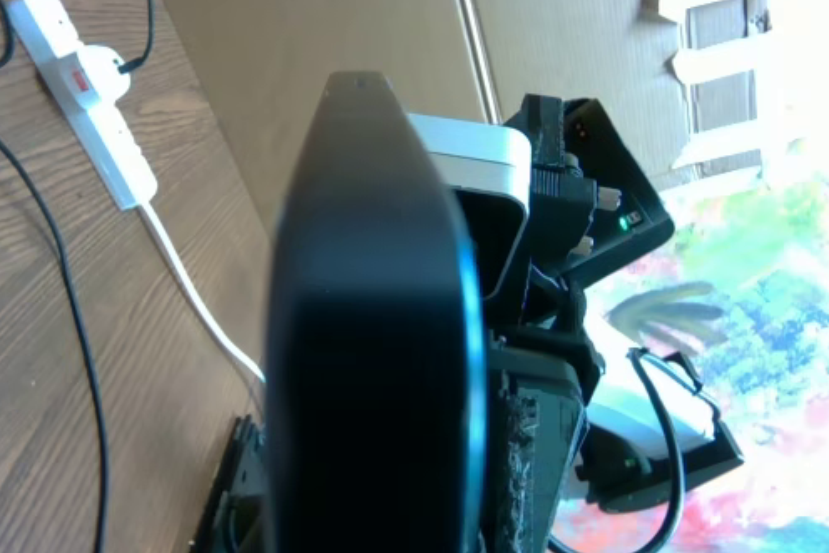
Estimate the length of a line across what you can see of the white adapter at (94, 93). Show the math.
Actual span ≈ 6.8 cm
Edges: (64, 111), (127, 74)
Span in pixels = √((127 - 64)² + (111 - 74)²) = 73 px
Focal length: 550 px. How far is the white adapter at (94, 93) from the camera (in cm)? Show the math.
Distance from the camera = focal length · actual span / span in pixels = 550 · 6.8 / 73 = 51.2 cm
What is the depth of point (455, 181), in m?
0.12
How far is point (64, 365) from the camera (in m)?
0.42
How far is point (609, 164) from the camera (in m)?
0.21
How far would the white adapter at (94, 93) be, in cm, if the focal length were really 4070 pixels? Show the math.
Distance from the camera = focal length · actual span / span in pixels = 4070 · 6.8 / 73 = 379.1 cm
